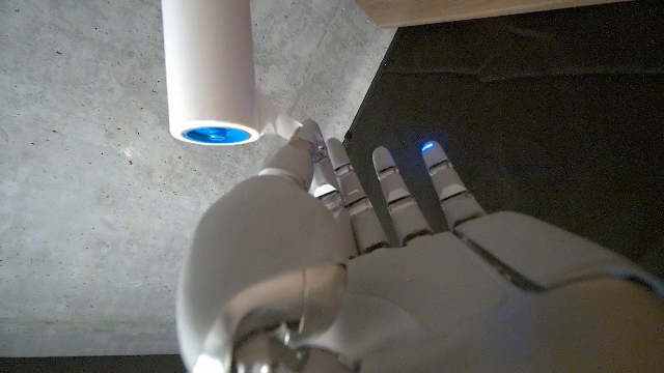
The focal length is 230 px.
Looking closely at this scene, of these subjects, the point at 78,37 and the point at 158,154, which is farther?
the point at 158,154

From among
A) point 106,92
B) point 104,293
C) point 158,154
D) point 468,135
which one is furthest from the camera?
point 104,293

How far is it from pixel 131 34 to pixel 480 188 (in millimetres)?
797

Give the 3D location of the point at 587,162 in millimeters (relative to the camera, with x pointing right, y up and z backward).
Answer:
(291, 37, -263)

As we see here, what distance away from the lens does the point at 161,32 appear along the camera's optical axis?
0.55m

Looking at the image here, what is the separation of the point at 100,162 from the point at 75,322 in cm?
57.2

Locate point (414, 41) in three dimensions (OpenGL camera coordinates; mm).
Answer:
(218, 383, -615)

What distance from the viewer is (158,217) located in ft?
2.43

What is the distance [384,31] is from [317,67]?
23.5 centimetres

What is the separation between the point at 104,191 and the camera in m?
0.66

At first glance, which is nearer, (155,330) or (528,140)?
(528,140)

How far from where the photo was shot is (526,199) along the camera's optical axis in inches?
11.72

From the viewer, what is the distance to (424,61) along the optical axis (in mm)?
556

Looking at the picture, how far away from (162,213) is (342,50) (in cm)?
74.1

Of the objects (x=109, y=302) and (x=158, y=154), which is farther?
(x=109, y=302)

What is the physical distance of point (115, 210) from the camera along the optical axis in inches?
27.27

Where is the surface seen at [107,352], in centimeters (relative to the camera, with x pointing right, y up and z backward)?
(-86.2, -54.6, -87.9)

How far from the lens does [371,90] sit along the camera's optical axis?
0.72 meters

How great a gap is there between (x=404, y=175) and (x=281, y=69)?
458mm

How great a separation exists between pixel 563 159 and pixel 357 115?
546 mm

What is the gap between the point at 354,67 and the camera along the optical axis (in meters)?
0.73

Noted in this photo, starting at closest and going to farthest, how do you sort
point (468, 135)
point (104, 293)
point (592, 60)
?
point (592, 60) → point (468, 135) → point (104, 293)

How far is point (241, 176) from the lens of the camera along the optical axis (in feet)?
2.51
